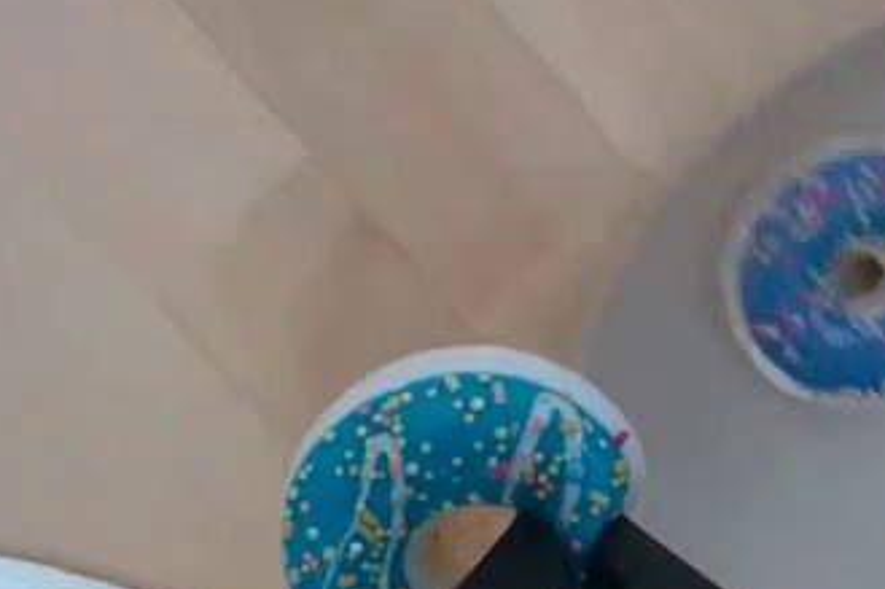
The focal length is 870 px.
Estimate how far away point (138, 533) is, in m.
0.196
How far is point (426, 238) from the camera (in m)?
0.182
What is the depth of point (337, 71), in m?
0.178
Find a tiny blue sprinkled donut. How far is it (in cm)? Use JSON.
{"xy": [445, 490], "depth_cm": 10.4}
